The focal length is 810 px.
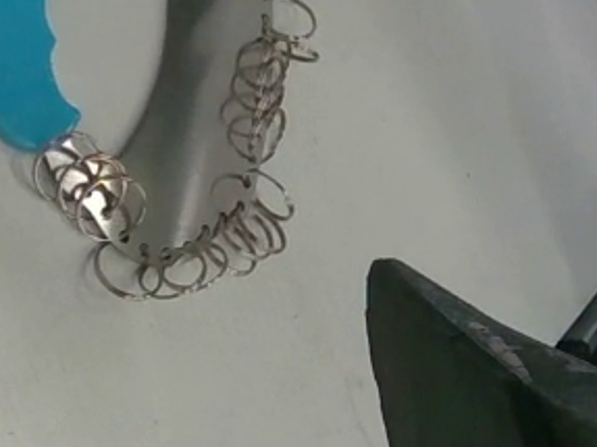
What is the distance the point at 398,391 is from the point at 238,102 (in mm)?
185

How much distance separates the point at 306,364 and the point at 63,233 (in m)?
0.114

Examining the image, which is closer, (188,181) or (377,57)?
(188,181)

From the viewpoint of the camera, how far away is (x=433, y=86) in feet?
1.294

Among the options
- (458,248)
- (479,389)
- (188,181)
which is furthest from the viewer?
(458,248)

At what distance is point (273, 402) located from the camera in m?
0.298

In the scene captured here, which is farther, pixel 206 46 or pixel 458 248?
pixel 458 248

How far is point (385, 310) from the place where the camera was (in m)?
0.139

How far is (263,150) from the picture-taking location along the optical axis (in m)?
0.307

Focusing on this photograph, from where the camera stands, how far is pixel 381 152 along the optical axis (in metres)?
0.359

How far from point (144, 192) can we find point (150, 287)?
0.031 metres

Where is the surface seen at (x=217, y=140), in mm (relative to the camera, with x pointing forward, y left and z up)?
(290, 29, 30)

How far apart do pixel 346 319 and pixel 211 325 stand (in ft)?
0.232

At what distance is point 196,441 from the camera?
0.271 meters

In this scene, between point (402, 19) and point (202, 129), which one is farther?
point (402, 19)

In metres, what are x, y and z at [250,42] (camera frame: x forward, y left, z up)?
(0.308, 0.018, 0.069)

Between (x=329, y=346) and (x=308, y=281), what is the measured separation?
1.05 inches

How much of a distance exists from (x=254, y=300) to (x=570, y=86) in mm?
287

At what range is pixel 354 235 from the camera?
0.340 m

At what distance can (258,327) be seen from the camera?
0.972 feet

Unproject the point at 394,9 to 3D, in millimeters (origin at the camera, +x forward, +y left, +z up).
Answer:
(379, -43, 99)

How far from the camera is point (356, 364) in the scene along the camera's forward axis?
33.3 cm

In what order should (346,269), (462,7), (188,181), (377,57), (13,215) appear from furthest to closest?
(462,7) → (377,57) → (346,269) → (188,181) → (13,215)
